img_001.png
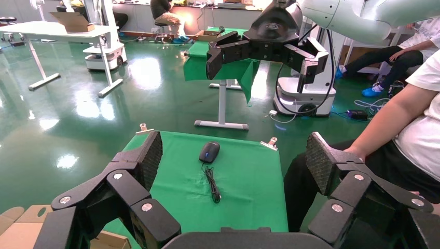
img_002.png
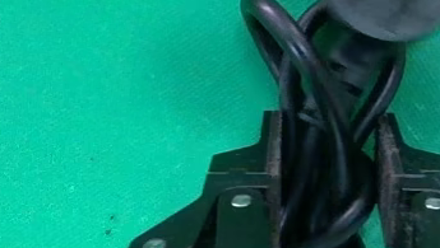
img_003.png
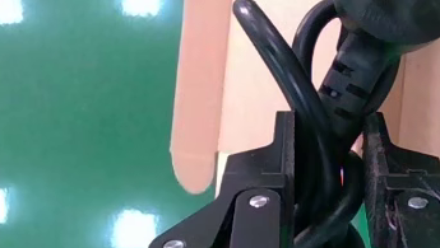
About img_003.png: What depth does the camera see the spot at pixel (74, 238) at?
0.588 meters

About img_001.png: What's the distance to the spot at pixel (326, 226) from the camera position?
0.076 meters

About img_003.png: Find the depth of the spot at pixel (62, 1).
0.596 meters

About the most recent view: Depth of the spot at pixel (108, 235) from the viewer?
0.557 meters

